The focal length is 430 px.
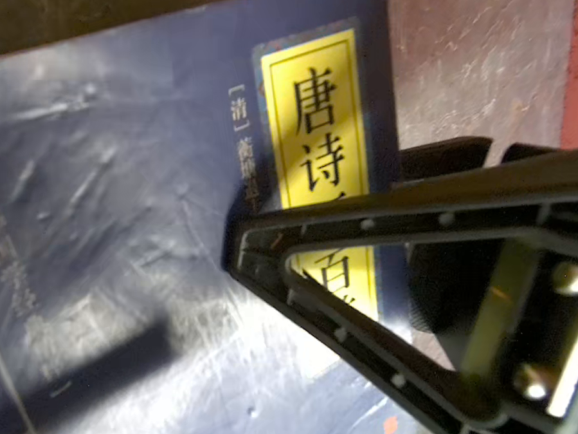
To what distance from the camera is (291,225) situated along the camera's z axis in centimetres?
10.4

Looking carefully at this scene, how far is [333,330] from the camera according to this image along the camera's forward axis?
10.9cm

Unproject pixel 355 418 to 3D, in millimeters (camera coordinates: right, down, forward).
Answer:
(21, 65, 156)

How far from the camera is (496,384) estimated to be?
0.332 ft

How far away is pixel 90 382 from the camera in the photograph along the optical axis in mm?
90

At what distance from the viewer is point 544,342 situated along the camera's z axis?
10.0 centimetres

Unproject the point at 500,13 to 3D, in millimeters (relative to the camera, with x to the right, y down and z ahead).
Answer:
(132, -123, 332)

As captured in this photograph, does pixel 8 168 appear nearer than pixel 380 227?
Yes

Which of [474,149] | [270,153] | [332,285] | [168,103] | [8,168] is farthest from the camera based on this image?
[474,149]

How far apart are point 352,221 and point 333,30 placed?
1.86 inches

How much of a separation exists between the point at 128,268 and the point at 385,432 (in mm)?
121

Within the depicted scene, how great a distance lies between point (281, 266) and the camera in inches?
4.17

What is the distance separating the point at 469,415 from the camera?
3.90 inches

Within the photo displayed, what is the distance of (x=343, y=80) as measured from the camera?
12.4 cm

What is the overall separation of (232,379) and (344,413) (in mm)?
50

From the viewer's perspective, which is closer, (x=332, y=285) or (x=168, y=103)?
(x=168, y=103)

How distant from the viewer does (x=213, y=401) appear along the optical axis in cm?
11.5

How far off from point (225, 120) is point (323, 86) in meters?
0.031

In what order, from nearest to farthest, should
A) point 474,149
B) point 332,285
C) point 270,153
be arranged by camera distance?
point 270,153, point 332,285, point 474,149

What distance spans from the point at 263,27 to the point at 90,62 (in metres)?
0.042

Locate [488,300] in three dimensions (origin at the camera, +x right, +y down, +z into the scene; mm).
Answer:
(41, 17, 105)

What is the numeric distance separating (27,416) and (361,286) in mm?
100
